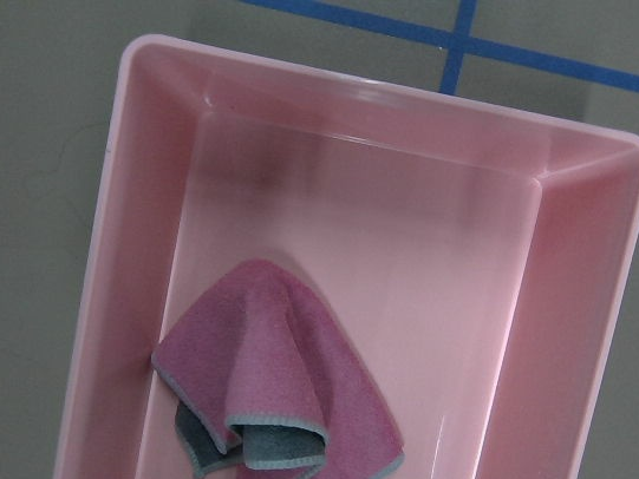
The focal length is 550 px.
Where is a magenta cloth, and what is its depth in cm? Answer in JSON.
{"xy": [255, 354], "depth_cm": 29.8}
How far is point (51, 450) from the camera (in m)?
0.362
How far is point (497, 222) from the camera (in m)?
0.345
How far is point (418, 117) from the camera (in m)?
0.271
